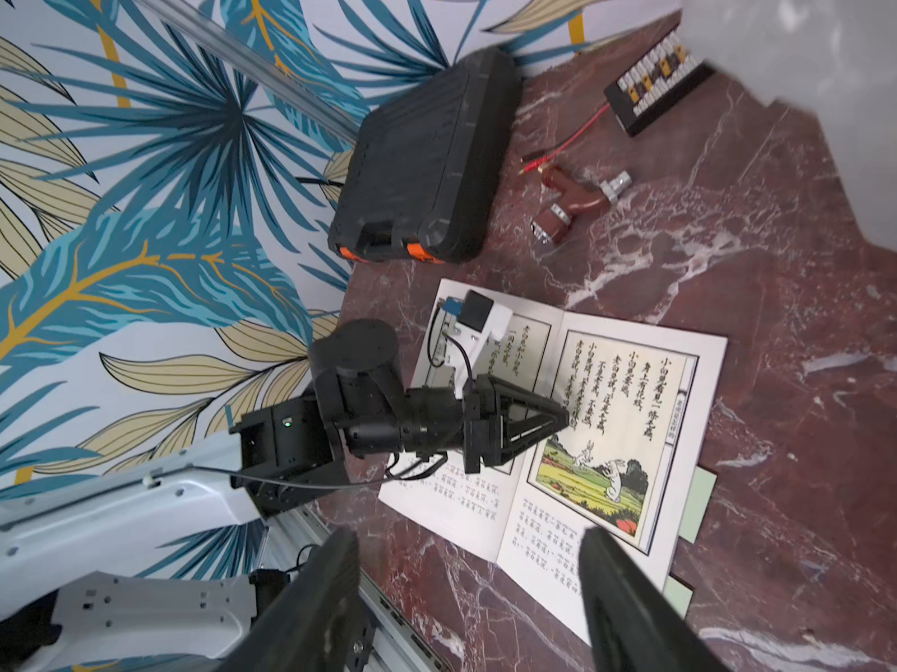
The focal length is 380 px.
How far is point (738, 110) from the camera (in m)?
0.343
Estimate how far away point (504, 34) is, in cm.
52.3
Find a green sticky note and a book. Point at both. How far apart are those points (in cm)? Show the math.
Green sticky note: at (702, 484), depth ≈ 29.6 cm
Book: at (631, 376), depth ≈ 35.3 cm
Difference in the image plane ≈ 7.9 cm
Depth difference = 35.3 − 29.6 = 5.7 cm
Distance = √(difference in the image plane² + depth difference²) = √(7.9² + 5.7²) = 9.7 cm
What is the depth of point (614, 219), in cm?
40.4
